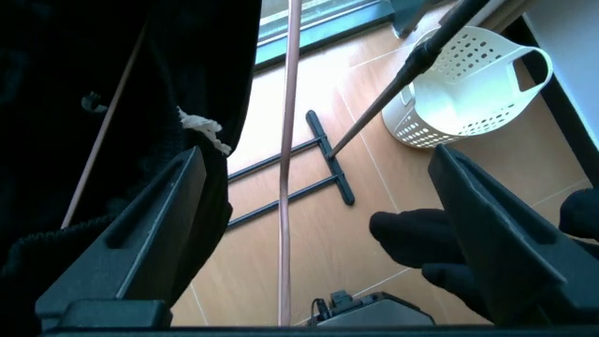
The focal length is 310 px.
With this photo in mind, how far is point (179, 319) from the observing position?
3.475 ft

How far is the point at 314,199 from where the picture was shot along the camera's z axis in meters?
1.162

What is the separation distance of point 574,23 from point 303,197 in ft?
3.790

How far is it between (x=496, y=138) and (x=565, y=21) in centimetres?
46.4

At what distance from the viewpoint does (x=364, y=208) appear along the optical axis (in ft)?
3.847

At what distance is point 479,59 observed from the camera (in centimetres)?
105.1

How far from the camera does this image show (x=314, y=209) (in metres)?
1.157

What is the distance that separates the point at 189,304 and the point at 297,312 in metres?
0.382

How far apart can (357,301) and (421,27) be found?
1.169 m

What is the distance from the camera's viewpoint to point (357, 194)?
1.179 meters

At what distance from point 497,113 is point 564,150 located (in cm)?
54.3

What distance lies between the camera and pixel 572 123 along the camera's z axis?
122.1 centimetres

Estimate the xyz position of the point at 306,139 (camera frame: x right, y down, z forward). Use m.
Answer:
(0.035, -0.113, 1.184)

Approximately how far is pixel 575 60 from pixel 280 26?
1.116 metres

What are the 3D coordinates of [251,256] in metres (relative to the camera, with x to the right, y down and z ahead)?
(-0.168, 0.320, 1.112)

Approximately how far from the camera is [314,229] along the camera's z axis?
114.5cm

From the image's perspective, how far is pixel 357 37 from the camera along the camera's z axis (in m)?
1.293

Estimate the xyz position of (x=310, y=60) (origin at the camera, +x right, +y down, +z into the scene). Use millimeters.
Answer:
(53, -450, 1258)
